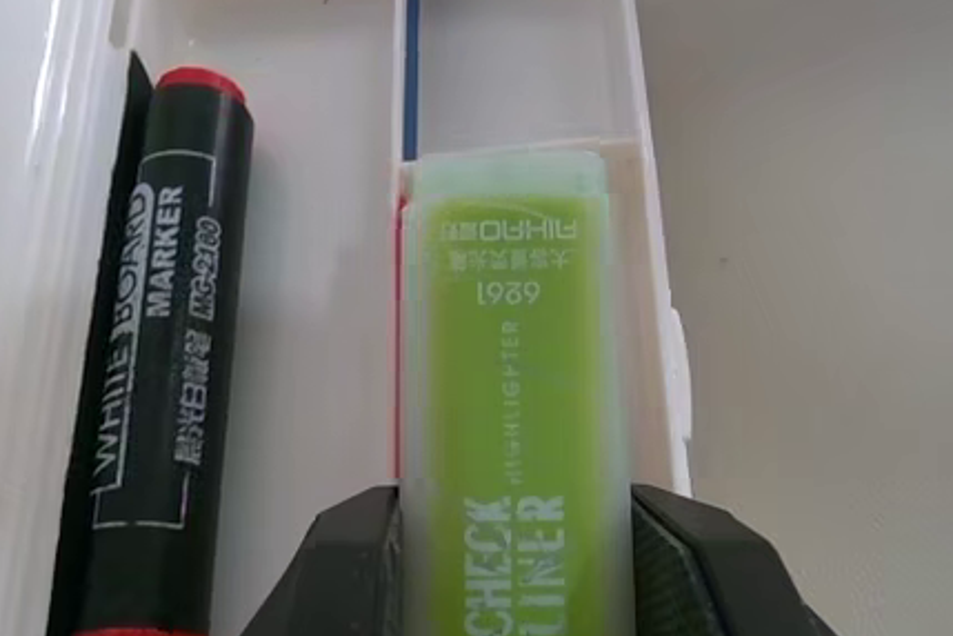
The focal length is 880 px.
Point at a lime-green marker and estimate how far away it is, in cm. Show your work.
Pixel: (509, 468)
Edges: (409, 562), (629, 562)
Size in the image = 629 - 409 = 220 px
Real size ≈ 2.2 cm
Distance = focal length · real size / size in the image = 880 · 2.2 / 220 = 8.8 cm
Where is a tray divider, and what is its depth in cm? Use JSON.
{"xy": [400, 43], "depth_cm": 13.0}
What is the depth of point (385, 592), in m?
0.075
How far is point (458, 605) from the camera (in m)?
0.087
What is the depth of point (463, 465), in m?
0.091
